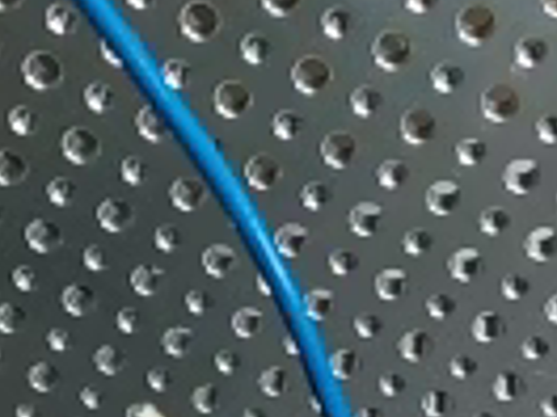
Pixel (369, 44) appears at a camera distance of 0.296 metres.
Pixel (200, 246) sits 0.326 metres from the camera.
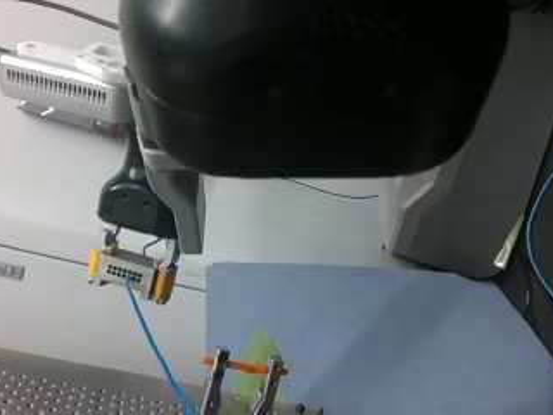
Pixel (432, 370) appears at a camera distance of 0.917 metres.
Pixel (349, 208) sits 1.343 metres from the camera.
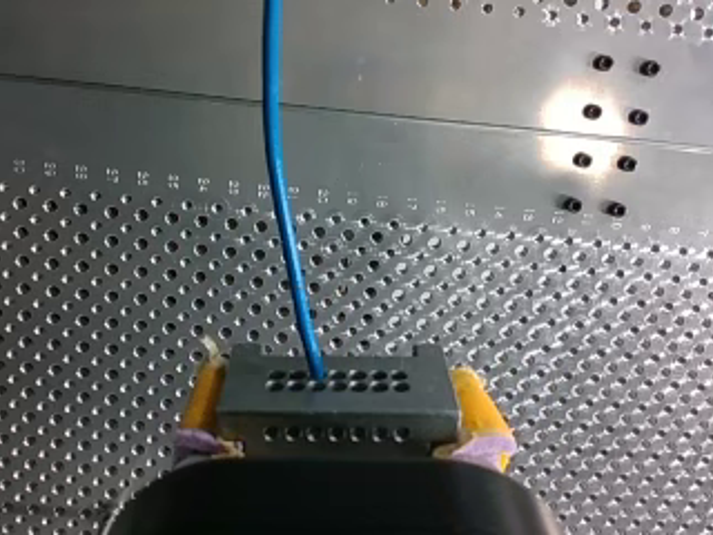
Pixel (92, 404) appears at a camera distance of 0.483 metres.
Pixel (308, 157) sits 0.441 metres from the camera.
